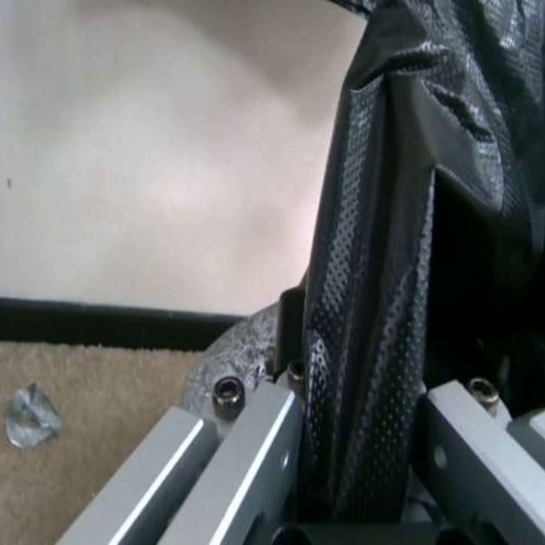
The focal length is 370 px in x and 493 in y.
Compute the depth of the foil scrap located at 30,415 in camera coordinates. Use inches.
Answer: About 15.7 in from the camera.
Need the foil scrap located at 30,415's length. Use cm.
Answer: Estimated 6.1 cm.
